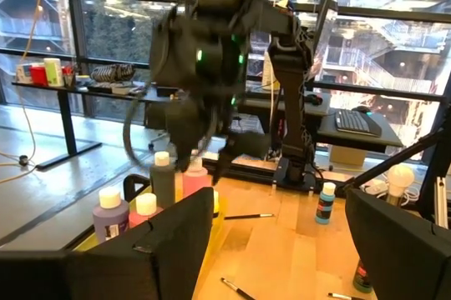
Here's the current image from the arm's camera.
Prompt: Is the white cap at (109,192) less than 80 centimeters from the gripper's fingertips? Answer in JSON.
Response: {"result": true}

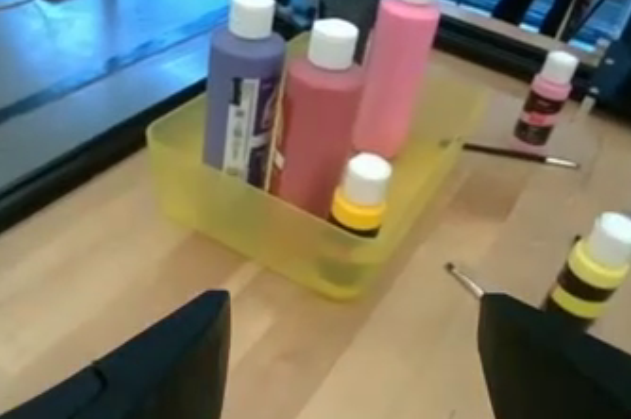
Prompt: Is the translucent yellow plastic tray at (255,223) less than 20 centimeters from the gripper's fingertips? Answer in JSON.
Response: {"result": false}

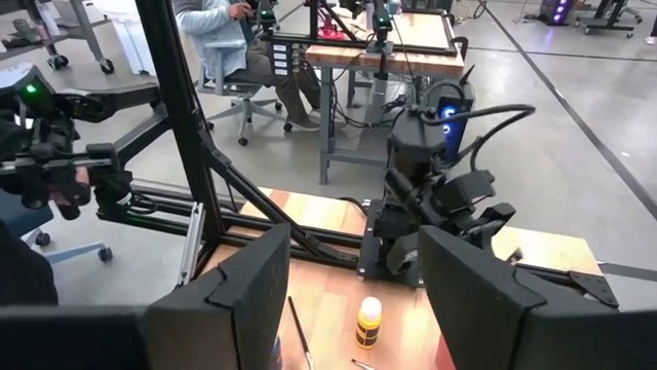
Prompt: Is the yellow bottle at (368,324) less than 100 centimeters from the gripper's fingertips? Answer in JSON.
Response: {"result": true}

